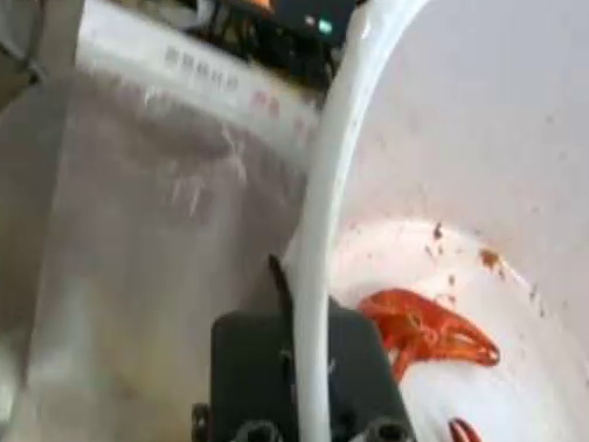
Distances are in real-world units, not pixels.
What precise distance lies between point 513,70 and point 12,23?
2.004 meters

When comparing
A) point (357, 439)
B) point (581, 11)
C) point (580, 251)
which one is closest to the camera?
point (357, 439)

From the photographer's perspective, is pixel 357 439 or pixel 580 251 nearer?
pixel 357 439

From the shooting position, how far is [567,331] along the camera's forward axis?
243mm

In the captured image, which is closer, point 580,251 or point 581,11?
point 581,11

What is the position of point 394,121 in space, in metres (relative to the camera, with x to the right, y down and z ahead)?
(0.032, -0.024, 0.197)

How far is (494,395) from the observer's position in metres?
0.216

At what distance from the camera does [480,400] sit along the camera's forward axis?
21.3 centimetres

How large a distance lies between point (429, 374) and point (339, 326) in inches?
3.71

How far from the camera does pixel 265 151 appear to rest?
0.410 m

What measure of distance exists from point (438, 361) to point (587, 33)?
0.312 feet

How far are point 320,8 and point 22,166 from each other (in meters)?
1.177

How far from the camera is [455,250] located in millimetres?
233

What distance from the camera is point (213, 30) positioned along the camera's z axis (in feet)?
4.964

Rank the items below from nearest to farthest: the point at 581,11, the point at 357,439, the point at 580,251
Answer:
the point at 357,439
the point at 581,11
the point at 580,251

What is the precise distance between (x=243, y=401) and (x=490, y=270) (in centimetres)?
15.5

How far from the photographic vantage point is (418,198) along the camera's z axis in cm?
22.3

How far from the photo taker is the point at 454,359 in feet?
0.706

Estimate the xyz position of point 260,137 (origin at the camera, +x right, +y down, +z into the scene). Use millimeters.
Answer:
(-25, -44, 408)

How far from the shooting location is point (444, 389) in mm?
212

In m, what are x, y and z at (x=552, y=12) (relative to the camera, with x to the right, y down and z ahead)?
(0.081, -0.049, 0.197)

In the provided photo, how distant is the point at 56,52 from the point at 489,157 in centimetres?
183.0
